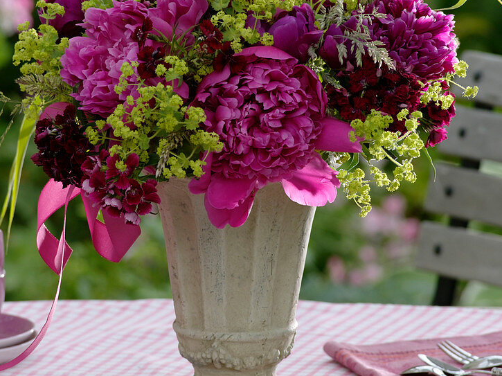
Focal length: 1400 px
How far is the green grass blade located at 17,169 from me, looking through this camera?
1.45 m

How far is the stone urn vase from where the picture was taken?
1.37 m

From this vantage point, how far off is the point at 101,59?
1.30 m

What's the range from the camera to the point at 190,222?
1.36 m

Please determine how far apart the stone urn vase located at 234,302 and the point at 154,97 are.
0.24 m

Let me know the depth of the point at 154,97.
1.25 m

